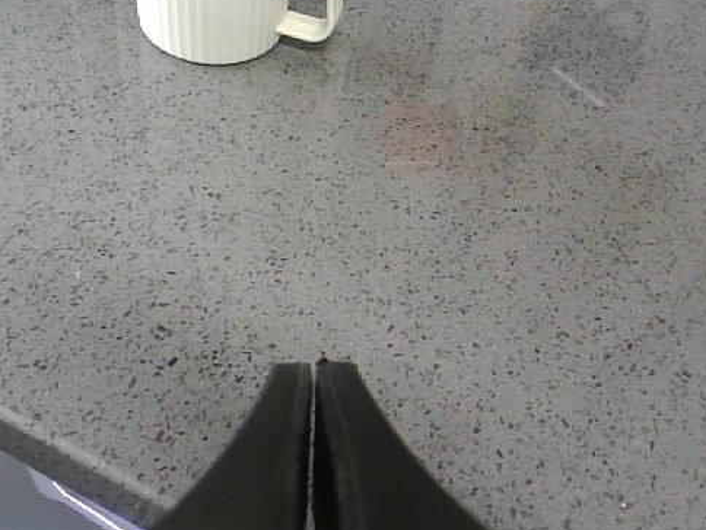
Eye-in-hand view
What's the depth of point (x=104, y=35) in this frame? 0.350 m
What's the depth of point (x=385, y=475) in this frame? 0.081 m
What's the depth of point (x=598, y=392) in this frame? 0.266 m
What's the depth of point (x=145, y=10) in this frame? 0.341 m
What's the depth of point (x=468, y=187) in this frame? 0.325 m
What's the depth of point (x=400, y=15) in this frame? 0.405 m
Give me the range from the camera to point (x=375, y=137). 0.337 m
